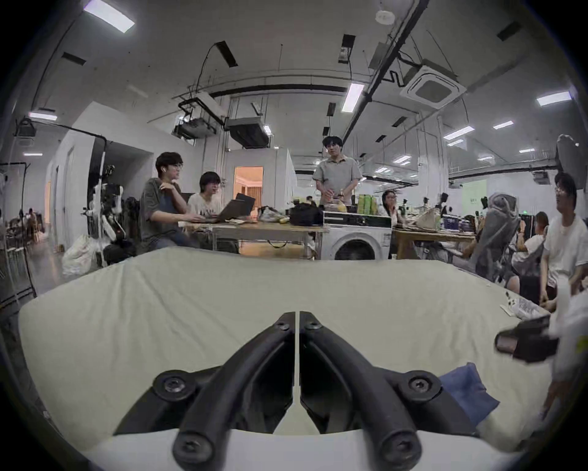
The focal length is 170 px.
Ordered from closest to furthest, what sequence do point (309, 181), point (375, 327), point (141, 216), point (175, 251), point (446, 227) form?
point (375, 327)
point (175, 251)
point (141, 216)
point (446, 227)
point (309, 181)

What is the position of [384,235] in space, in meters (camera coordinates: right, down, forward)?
(0.734, -0.005, 1.297)

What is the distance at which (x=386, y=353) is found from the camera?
0.277 m

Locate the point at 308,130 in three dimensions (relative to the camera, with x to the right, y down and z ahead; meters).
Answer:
(0.651, -4.860, 7.066)

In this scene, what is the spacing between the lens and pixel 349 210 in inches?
56.52

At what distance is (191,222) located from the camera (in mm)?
1097

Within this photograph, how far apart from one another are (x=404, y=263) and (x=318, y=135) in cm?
785.1

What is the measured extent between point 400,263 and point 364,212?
1.661 ft

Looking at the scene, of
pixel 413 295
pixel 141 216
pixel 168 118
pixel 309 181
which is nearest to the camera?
pixel 413 295

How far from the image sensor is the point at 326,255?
4.436 feet

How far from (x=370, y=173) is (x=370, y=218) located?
26.317 ft

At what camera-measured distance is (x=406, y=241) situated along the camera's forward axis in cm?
132.1

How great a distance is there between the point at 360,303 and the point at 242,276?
0.459 metres

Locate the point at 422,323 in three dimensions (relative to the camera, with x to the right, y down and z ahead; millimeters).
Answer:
(353, 240, 358)

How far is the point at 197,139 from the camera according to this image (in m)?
5.048

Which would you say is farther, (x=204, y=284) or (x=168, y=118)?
(x=168, y=118)

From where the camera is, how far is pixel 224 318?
382mm

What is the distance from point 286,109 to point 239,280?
752.7cm

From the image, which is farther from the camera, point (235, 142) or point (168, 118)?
point (235, 142)

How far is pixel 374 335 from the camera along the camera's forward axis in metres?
0.343

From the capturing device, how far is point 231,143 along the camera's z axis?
19.503 feet

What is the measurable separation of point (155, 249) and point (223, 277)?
898mm

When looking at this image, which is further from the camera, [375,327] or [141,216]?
[141,216]
